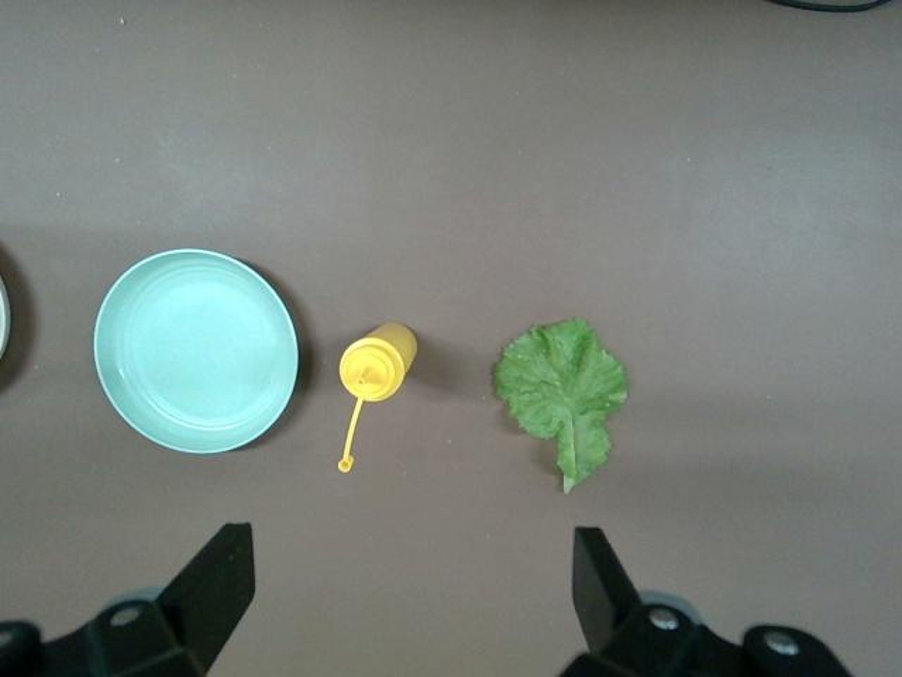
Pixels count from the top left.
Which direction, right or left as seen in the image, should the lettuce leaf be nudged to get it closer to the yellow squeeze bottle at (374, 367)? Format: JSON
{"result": "left"}

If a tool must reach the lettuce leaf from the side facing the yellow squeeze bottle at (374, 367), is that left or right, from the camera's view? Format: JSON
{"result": "left"}

